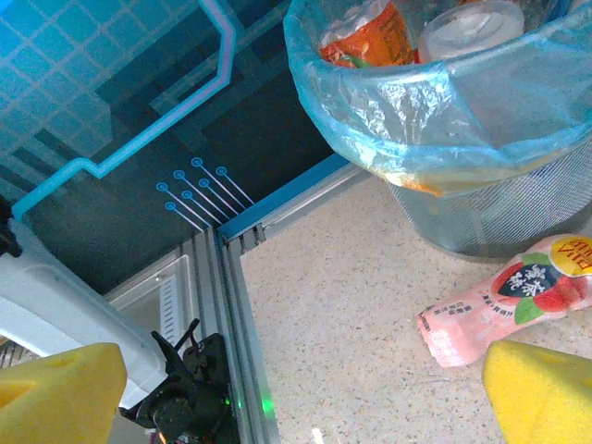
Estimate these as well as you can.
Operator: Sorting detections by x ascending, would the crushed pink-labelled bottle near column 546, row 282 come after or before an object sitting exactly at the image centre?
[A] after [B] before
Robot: A
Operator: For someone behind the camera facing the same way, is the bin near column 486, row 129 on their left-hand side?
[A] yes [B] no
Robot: B
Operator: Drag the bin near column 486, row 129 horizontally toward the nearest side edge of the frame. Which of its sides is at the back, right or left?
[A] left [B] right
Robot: A
